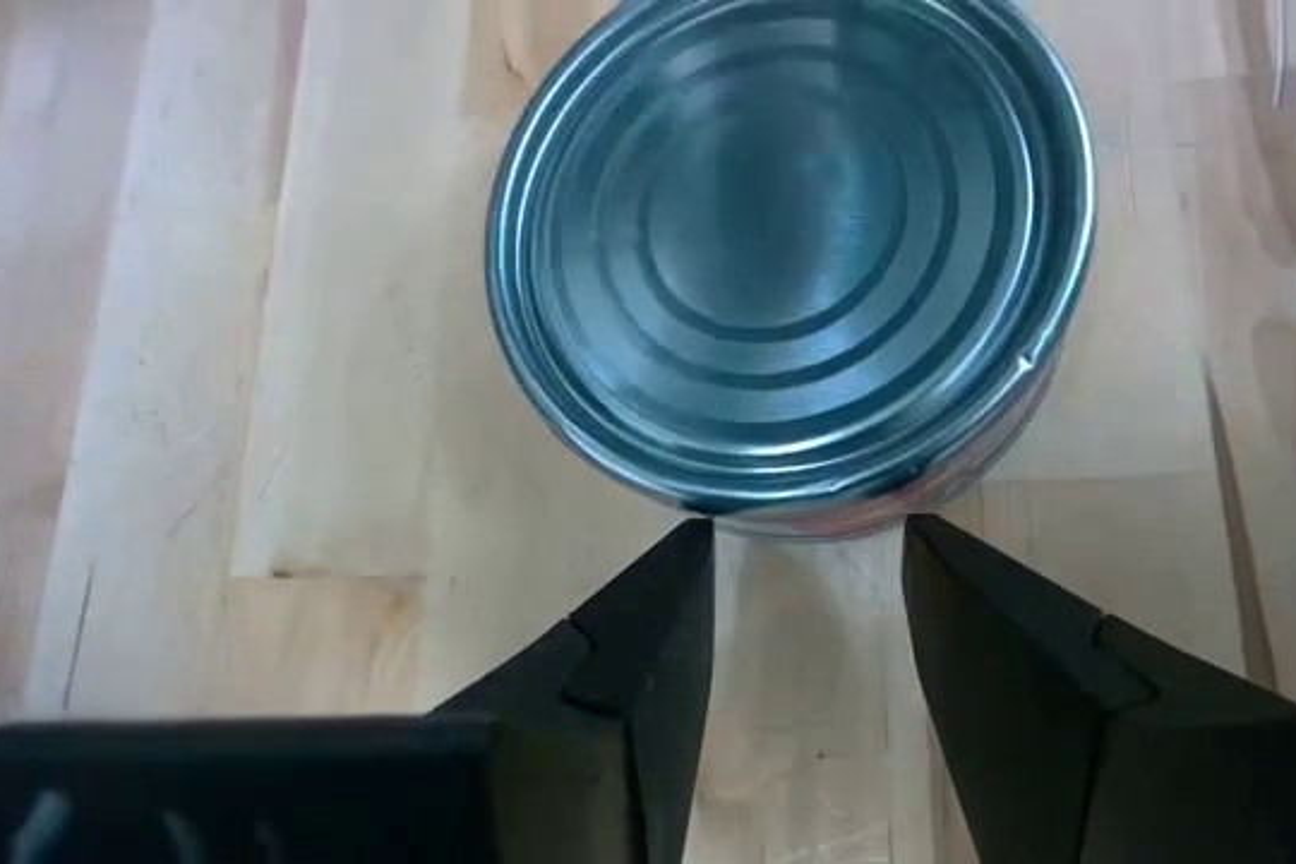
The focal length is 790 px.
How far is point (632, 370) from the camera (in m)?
0.10
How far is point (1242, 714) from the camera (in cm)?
5.7
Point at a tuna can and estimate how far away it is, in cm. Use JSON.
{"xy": [793, 226], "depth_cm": 10.0}
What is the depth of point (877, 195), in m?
0.10
